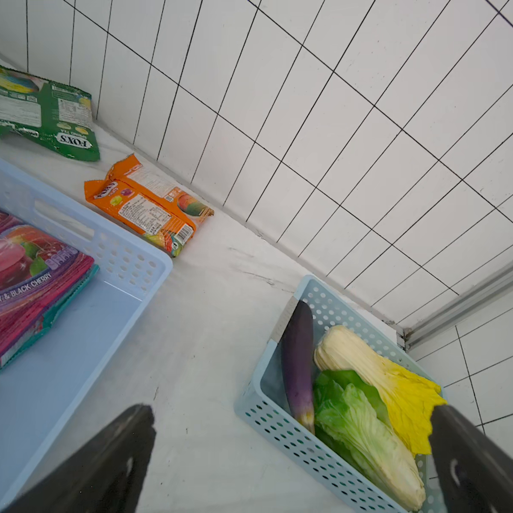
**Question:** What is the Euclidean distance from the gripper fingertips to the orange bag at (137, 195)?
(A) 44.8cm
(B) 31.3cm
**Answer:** (A) 44.8cm

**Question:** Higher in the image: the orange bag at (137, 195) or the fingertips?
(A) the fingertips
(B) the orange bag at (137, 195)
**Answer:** (B) the orange bag at (137, 195)

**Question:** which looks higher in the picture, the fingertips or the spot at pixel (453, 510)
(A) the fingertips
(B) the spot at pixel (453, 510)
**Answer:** (A) the fingertips

